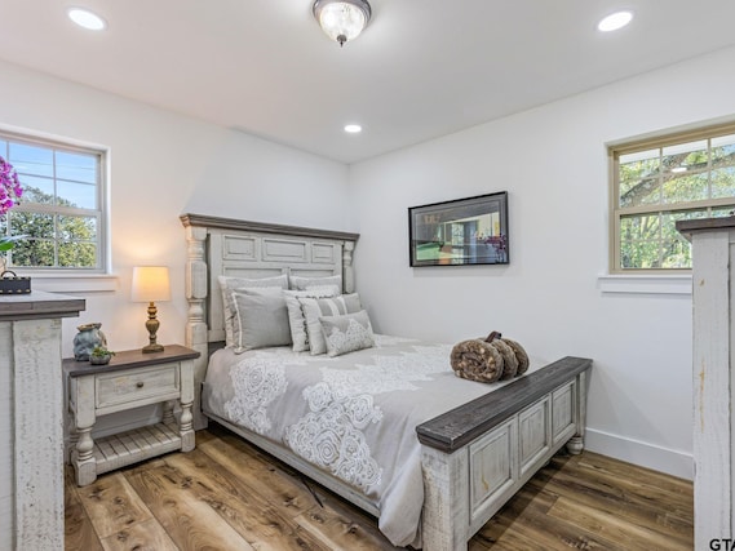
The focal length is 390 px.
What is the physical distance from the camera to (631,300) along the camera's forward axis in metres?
2.49

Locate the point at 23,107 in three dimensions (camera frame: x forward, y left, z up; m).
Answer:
(2.31, 2.09, 1.02)

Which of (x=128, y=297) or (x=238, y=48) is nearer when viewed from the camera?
(x=238, y=48)

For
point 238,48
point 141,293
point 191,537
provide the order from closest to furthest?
point 191,537, point 238,48, point 141,293

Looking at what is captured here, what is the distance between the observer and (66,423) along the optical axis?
2.40m

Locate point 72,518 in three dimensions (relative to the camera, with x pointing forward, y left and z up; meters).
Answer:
(1.87, 1.45, -1.19)

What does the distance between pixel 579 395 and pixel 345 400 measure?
1.65 m

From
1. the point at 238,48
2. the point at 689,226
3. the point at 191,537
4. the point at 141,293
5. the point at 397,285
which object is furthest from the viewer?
the point at 397,285

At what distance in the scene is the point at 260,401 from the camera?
2.40 m

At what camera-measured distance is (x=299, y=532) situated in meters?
1.79

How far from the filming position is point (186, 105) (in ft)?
9.24

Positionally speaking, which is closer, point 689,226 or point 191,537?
point 689,226

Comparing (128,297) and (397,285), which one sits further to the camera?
(397,285)

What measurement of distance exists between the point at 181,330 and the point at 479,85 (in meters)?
2.80

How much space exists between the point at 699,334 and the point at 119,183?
3208 mm

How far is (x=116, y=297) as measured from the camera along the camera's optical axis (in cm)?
266

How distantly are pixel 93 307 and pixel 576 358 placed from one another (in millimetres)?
3276

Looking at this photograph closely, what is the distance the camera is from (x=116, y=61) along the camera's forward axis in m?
2.24

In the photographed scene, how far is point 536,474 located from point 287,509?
58.1 inches

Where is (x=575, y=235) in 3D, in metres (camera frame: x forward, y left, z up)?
(2.70, -1.44, 0.28)

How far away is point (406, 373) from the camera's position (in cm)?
224

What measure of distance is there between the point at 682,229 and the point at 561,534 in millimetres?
1493

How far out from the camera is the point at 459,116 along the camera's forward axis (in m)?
3.05
